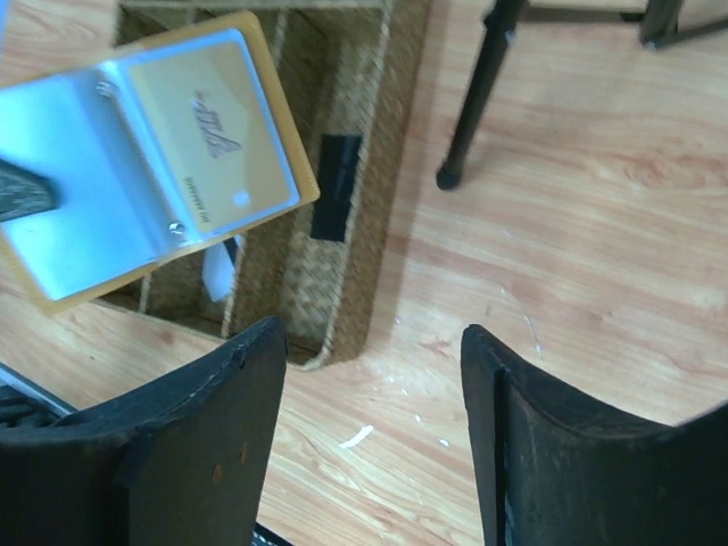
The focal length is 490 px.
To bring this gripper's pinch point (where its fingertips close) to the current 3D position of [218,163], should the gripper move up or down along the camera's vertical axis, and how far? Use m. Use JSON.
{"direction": "up", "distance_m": 0.074}

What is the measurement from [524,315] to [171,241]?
0.756ft

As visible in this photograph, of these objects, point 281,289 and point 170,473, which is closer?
point 170,473

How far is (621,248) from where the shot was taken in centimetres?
31.0

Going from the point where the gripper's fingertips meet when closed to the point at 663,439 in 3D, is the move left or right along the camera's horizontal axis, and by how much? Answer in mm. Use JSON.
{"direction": "right", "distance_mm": 24}

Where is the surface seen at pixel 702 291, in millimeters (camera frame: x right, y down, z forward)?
(211, 12, 291)

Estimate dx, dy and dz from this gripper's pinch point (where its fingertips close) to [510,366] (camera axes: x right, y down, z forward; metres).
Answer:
(0.028, 0.003, -0.048)

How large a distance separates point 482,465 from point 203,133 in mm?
207

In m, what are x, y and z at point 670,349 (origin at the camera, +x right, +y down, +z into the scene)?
(0.195, 0.049, 0.297)

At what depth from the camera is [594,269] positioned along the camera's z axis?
317 mm

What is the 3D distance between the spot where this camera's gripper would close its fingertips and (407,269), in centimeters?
22.5

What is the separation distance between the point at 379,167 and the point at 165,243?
0.151 metres

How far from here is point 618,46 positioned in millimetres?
311

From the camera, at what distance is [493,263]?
1.130ft

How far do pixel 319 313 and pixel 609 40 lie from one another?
287 millimetres

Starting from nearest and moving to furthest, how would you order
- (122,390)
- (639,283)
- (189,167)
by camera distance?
(189,167) → (639,283) → (122,390)

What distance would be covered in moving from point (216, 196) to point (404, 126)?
0.164 meters

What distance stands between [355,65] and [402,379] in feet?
0.820

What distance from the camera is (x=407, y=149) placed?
0.372 metres

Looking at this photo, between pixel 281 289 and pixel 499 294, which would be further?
pixel 281 289

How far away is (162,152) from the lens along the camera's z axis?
0.805 ft

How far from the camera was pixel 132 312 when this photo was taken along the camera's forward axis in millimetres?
400

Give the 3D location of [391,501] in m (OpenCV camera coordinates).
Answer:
(0.022, 0.175, 0.375)

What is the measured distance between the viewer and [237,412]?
0.365ft

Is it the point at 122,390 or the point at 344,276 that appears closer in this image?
the point at 344,276

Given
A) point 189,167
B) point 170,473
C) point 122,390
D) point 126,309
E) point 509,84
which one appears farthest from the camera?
point 122,390

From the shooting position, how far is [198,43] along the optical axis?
0.236 m
